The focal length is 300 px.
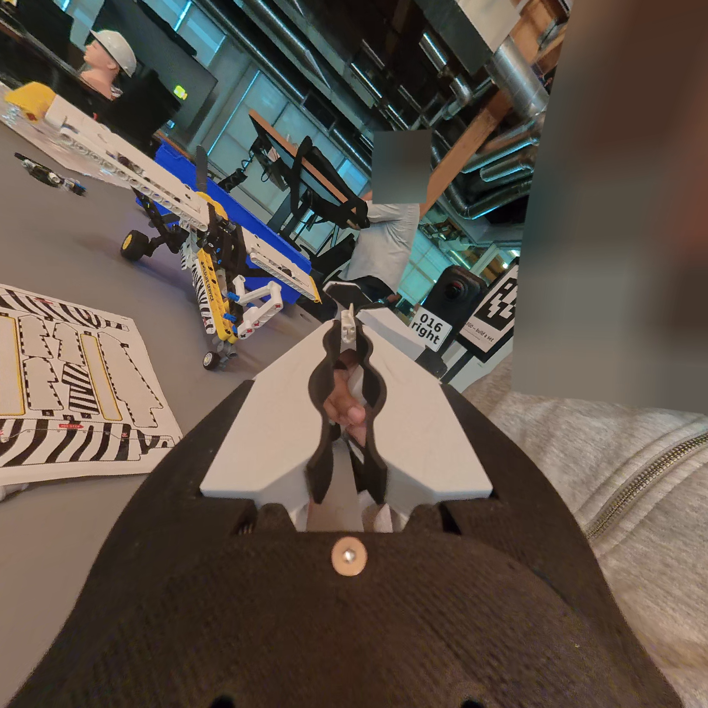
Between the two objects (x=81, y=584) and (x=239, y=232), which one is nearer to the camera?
(x=81, y=584)

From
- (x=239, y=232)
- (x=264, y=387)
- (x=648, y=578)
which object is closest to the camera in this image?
(x=264, y=387)

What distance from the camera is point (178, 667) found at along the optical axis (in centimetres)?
3.9

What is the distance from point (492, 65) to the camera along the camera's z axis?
213.1cm

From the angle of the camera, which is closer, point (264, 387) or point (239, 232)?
point (264, 387)

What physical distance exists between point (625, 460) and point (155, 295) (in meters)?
0.396

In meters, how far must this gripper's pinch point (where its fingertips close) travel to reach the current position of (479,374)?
2.788

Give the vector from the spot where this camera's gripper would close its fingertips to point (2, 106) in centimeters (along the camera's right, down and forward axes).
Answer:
(-50.8, -34.4, 27.7)

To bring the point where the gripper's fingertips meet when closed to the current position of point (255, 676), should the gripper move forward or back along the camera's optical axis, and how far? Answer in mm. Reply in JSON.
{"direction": "back", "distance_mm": 114}

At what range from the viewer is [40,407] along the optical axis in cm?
12.9

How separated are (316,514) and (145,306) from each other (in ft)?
0.737

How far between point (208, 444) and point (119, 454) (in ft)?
0.323

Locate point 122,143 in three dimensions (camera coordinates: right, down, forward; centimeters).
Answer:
(-18.7, -17.0, 24.0)

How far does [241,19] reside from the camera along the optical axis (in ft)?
15.223

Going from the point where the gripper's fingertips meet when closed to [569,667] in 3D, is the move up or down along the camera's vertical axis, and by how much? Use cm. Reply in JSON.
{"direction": "down", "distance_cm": 5.6}

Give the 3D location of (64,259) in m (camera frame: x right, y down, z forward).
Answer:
(-0.230, -0.075, 0.236)

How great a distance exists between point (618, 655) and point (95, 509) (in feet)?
0.524

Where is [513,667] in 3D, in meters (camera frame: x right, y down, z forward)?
(0.021, 0.042, 0.039)

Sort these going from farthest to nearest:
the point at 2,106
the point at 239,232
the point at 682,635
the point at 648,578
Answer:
the point at 2,106 > the point at 239,232 > the point at 648,578 > the point at 682,635

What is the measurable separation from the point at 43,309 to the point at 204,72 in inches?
253.13

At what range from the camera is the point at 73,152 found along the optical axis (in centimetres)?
47.3

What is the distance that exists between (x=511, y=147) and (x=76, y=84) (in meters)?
2.942

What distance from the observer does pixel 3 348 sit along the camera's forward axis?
141 mm

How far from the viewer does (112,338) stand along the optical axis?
0.199m

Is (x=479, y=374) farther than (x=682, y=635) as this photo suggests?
Yes

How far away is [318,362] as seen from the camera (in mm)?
103

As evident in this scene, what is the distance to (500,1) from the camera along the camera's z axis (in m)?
1.937
